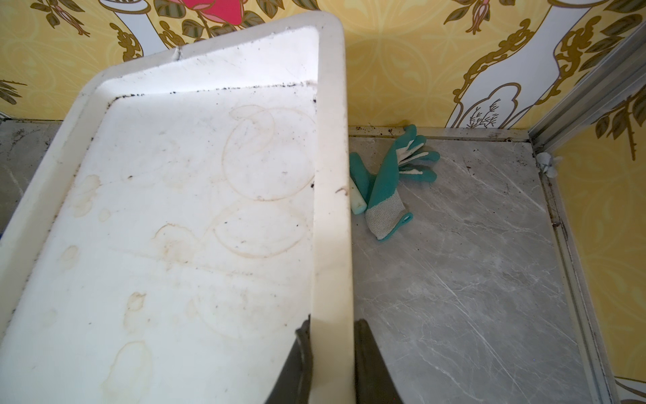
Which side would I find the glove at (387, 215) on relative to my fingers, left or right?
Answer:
Right, I think.
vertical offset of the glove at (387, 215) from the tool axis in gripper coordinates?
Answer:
It's 9.2 centimeters down in the gripper's frame.
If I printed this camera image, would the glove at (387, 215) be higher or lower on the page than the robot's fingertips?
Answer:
In the camera image, the glove at (387, 215) appears higher than the robot's fingertips.
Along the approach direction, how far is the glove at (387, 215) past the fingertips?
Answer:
Estimated 25.6 centimeters.
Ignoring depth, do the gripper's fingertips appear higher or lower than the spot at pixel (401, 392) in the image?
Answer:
The gripper's fingertips are higher in the image.
